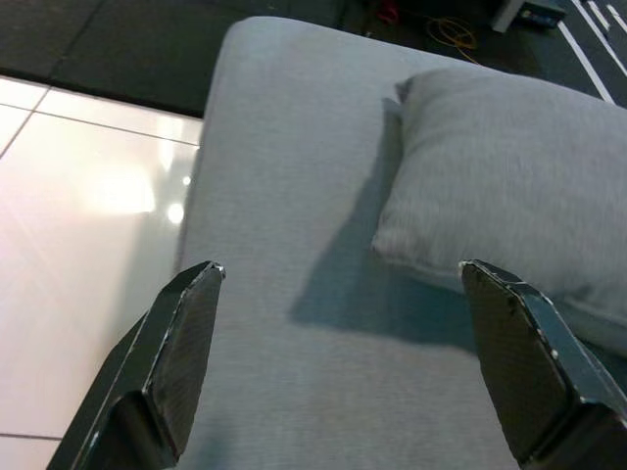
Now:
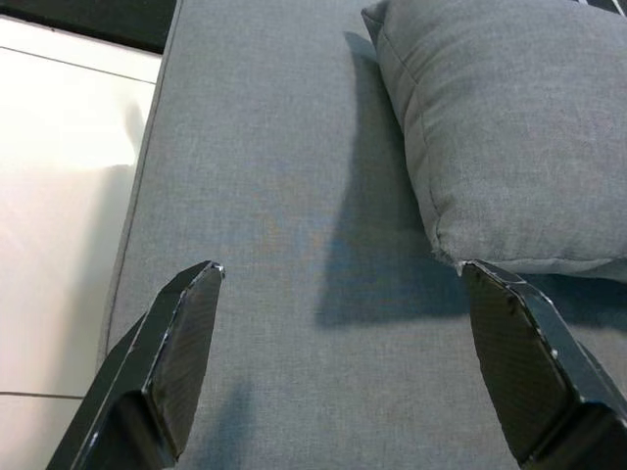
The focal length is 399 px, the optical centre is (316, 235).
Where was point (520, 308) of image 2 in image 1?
on the gripper
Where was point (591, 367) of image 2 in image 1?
on the gripper
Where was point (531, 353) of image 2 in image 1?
on the gripper
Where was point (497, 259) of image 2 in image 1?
hidden
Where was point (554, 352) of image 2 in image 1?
on the gripper
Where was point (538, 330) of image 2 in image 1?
on the gripper
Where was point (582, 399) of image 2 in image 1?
on the gripper
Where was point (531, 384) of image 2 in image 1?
on the gripper
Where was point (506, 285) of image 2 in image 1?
on the gripper
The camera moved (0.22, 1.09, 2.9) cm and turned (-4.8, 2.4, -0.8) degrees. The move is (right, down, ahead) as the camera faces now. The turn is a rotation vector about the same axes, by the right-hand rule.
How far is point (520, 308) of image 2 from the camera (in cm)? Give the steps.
Match in image 1: it moves with the camera, so can't triangulate
Depth by eye ≈ 8.3 cm
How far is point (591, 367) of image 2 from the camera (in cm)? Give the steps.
Match in image 1: it moves with the camera, so can't triangulate
Depth by eye ≈ 7.1 cm
